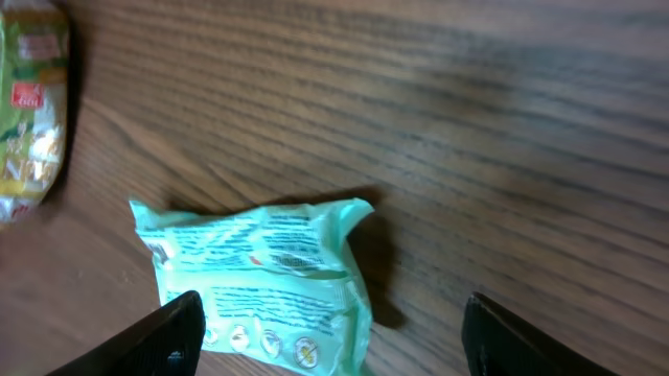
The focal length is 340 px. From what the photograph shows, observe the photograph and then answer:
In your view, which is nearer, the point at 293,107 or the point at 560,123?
the point at 560,123

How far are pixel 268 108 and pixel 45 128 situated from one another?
0.139m

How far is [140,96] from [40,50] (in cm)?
5.0

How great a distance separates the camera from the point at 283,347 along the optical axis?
142 mm

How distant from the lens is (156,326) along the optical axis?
72mm

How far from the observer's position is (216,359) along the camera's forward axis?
19.7cm

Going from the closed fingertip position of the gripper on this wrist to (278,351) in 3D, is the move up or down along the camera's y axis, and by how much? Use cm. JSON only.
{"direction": "down", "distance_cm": 3.5}

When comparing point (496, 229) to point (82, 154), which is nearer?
point (496, 229)

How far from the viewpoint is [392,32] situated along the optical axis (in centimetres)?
13.4

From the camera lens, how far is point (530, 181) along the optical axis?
125mm

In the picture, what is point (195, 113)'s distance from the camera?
173mm

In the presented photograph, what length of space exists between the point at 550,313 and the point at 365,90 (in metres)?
0.114

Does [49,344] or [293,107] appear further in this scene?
[49,344]

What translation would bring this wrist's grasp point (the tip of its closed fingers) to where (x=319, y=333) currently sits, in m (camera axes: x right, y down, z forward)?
(-0.005, 0.024, 0.040)

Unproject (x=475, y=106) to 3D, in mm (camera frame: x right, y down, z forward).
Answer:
(54, -30, 128)

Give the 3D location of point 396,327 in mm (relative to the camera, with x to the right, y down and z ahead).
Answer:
(30, 64, 153)

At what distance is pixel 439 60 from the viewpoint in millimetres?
130

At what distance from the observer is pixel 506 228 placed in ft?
0.428

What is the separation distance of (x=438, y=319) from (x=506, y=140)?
79 millimetres

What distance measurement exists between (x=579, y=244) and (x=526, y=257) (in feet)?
0.060

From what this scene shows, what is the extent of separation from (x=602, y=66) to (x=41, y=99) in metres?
0.258

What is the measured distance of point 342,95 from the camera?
14.5 cm

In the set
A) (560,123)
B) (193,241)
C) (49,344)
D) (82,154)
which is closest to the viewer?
(560,123)

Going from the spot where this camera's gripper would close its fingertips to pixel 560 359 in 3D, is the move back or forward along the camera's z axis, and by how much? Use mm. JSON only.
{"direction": "back", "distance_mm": 36}

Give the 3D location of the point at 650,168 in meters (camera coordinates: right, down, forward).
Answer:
(0.107, -0.006, 0.112)

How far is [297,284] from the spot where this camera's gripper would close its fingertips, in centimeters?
4.2

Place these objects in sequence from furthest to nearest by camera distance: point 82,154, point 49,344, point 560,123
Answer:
point 49,344 → point 82,154 → point 560,123
